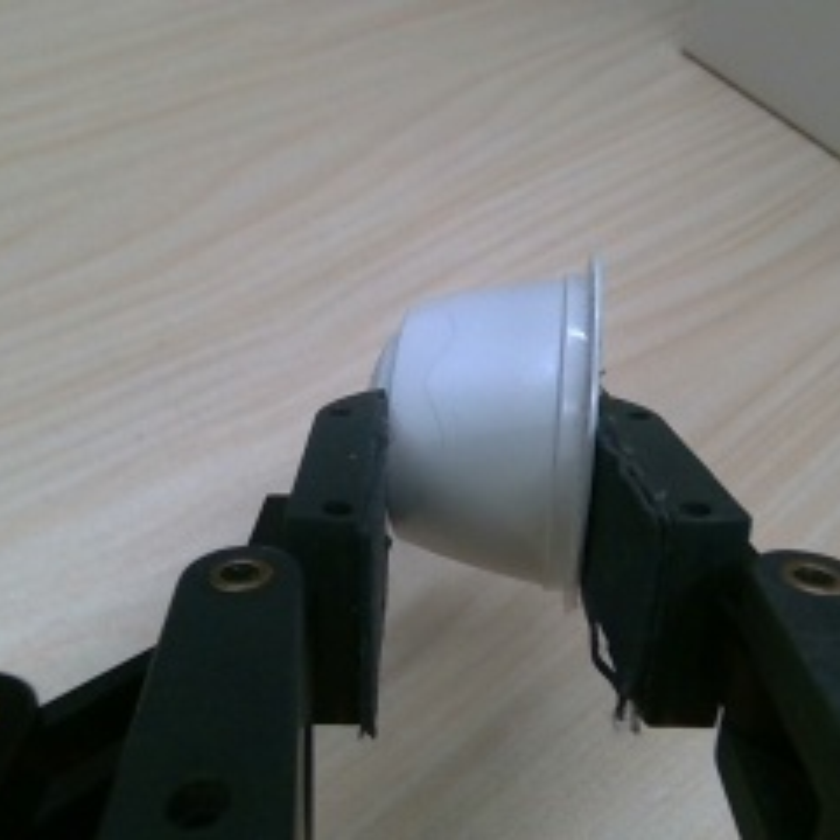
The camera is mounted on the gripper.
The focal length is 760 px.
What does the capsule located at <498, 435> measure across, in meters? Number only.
0.026
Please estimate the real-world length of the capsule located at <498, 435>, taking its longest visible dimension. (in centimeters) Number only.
4.0
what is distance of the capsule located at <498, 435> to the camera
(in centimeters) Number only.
9.4
